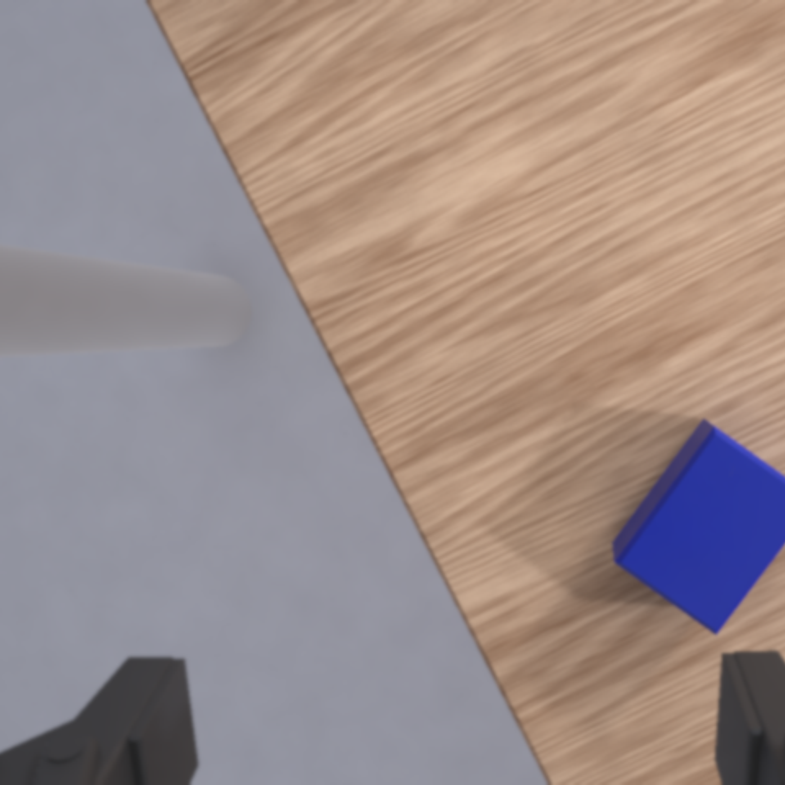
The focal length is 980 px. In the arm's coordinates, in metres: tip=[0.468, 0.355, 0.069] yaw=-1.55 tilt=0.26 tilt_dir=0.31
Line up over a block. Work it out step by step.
Block: pixel (710, 527)
Spot straight below the gripper: (521, 523)
Offset right in the picture ≈ 0.055 m
Offset up in the picture ≈ 0.005 m
Picture right, in the arm's axes = (cos(yaw), sin(yaw)) = (cos(-1.55), sin(-1.55)) = (0.021, -1.000)
Picture up, in the arm's axes = (-sin(yaw), cos(yaw)) = (1.000, 0.021)
Move = offset right × picture right + offset up × picture up = 0.055 × (0.021, -1.000) + 0.005 × (1.000, 0.021) = (0.006, -0.055) m
Target = tip + move = (0.468, 0.355) + (0.006, -0.055) = (0.474, 0.300) m
Distance to move = √(0.006² + (-0.055)²) = 0.055 m
Lined up before moving (within 0.02 m)? 0.055 ≥ 0.02, so no
